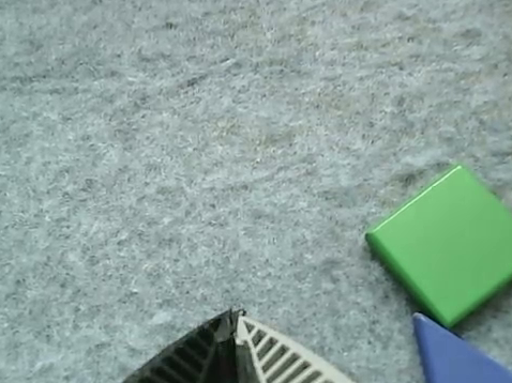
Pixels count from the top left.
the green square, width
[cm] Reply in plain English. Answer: About 3.6 centimetres across.
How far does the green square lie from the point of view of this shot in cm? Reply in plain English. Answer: It's 13.5 centimetres away.
